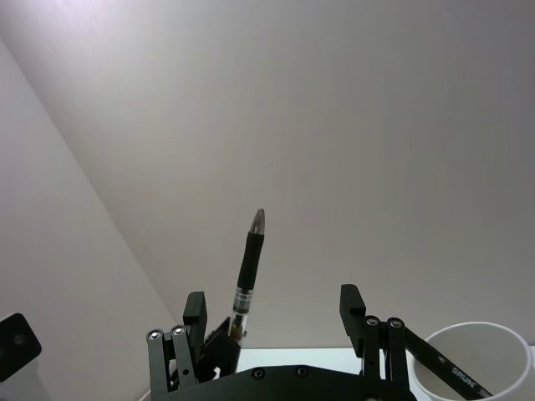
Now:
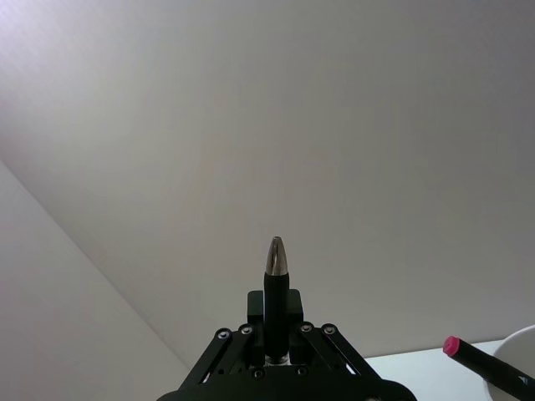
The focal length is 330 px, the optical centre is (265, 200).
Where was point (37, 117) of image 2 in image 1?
[93, 92]
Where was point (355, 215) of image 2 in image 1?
[346, 218]
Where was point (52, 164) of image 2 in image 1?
[98, 134]
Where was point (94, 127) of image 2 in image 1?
[139, 108]
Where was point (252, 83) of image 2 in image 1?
[276, 94]
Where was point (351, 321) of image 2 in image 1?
[332, 311]
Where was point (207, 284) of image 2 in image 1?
[213, 260]
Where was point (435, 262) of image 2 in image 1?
[408, 269]
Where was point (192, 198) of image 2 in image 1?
[212, 182]
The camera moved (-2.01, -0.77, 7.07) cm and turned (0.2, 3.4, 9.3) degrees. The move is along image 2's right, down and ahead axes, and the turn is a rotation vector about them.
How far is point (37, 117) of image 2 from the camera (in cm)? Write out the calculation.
Same point in image 1: (93, 92)
Lens distortion: small
Without the rotation = (93, 92) rotated by (-0.2, -3.4, -9.3) degrees = (52, 121)
Disparity in x = 52 - 37 = 15 px
Pixels from centre = 52 - 265 = -213 px
Depth = (focal length × move right - pixels from centre × move ahead) / disparity = (330 × (-2.01) - (-213) × 7.07) / 15 = (-663.3 - (-1505.91)) / 15 = 842.61 / 15 = 56.2 cm
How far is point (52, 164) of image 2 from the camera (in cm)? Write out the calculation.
Same point in image 1: (98, 134)
Lens distortion: small
Without the rotation = (98, 134) rotated by (-0.2, -3.4, -9.3) degrees = (64, 163)
Disparity in x = 64 - 52 = 12 px
Pixels from centre = 64 - 265 = -201 px
Depth = (focal length × move right - pixels from centre × move ahead) / disparity = (330 × (-2.01) - (-201) × 7.07) / 12 = (-663.3 - (-1421.07)) / 12 = 757.77 / 12 = 63.1 cm
